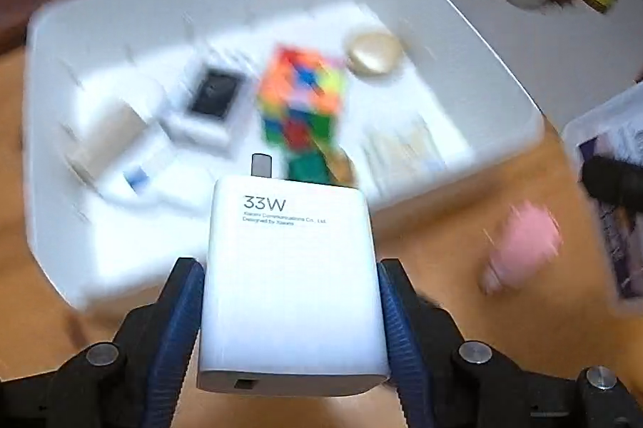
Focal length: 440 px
- farthest of the colour cube and the white charger at (x=290, y=316): The colour cube.
- the colour cube - width: 2.2 inches.
- true distance the colour cube at (x=302, y=88) to the white charger at (x=290, y=316): 8.3 inches.
